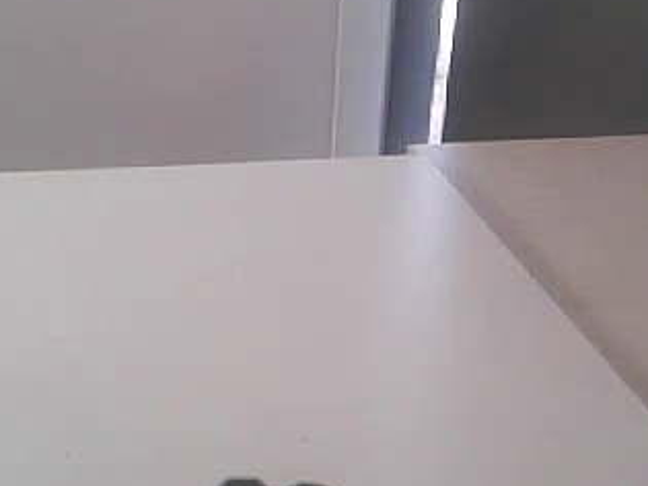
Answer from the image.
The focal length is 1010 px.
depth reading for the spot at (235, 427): 17.6 inches
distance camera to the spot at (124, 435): 17.2 inches
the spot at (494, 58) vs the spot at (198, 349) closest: the spot at (198, 349)
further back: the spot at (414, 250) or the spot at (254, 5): the spot at (254, 5)
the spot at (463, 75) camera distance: 42.0 inches
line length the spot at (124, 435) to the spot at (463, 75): 28.2 inches
